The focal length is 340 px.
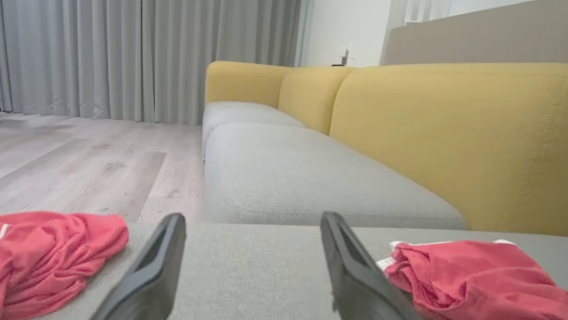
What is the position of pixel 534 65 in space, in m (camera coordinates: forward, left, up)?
(0.834, -0.569, 0.214)

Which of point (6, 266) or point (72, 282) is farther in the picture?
point (72, 282)

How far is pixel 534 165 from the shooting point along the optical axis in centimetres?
72.7

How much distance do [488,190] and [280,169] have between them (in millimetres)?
473

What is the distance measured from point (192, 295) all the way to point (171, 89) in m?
3.637

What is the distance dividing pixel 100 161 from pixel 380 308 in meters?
2.264

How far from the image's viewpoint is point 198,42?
3605 mm

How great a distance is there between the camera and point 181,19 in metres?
3.520

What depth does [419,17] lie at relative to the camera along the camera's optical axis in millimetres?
1916

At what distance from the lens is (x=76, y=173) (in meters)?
1.736

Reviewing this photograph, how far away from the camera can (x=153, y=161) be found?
2.125 m

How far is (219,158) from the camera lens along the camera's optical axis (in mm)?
1042

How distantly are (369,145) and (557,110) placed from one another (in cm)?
69.0

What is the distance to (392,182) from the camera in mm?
901

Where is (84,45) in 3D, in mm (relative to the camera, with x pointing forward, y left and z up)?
(3348, 2005, 1153)

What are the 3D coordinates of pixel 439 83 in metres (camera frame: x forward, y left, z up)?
(1.038, -0.443, 0.216)

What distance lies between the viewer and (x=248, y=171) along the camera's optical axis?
84.0 cm

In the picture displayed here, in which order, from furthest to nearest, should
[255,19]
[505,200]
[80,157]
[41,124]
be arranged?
[255,19]
[41,124]
[80,157]
[505,200]

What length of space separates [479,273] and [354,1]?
243.0 cm

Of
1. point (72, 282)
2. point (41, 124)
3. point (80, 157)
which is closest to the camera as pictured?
point (72, 282)

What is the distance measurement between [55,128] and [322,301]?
3.170 meters

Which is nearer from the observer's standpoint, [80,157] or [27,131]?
[80,157]
